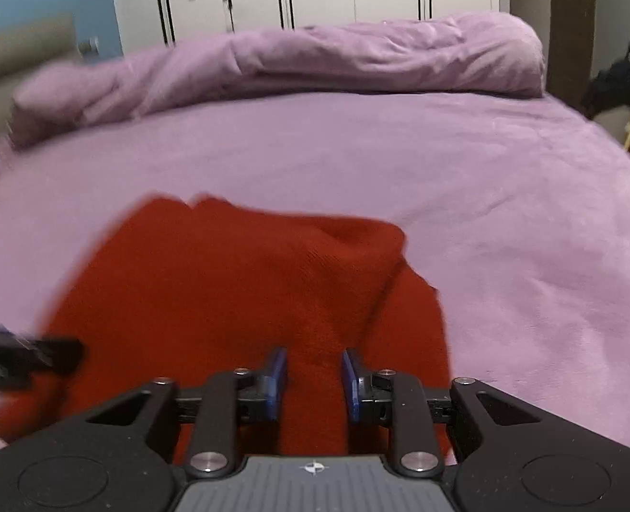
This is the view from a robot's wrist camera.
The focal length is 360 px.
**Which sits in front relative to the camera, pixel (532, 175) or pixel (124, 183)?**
Pixel (532, 175).

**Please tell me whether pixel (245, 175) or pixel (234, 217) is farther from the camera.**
Pixel (245, 175).

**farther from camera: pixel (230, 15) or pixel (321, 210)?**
Pixel (230, 15).

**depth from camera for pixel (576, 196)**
323 mm.

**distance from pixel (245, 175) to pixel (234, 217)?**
178 mm.

